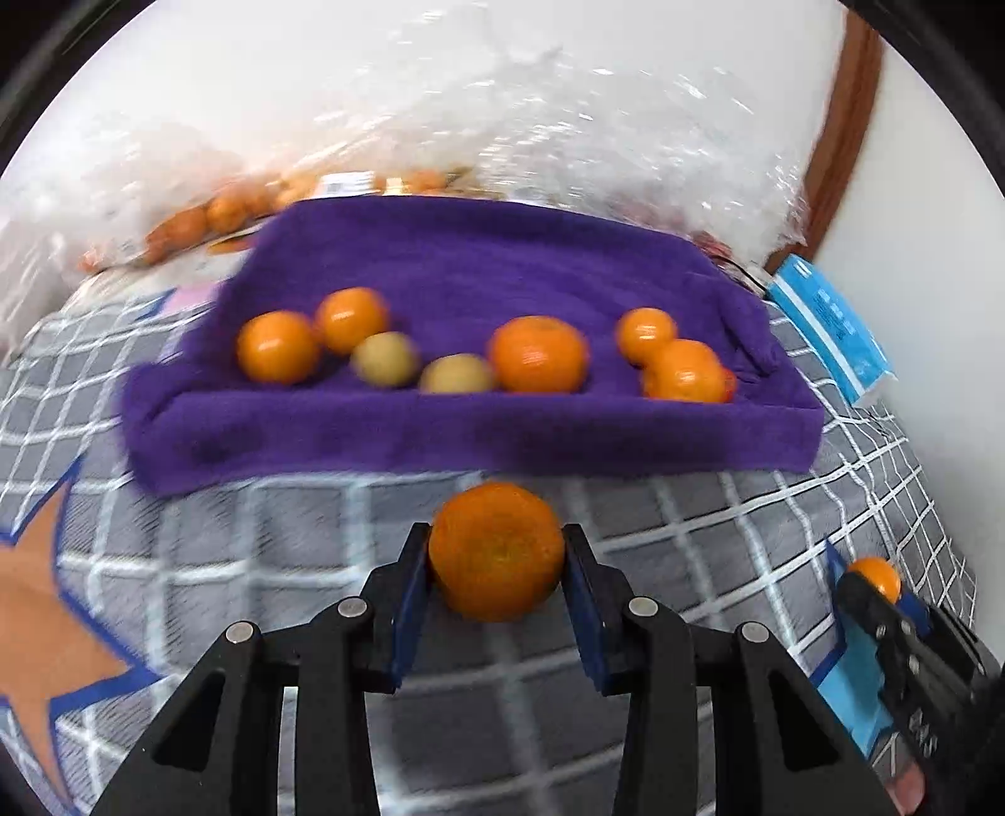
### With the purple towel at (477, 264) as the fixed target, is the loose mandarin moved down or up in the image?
up

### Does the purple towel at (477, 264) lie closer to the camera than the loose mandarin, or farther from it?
farther

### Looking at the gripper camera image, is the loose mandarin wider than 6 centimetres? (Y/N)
N

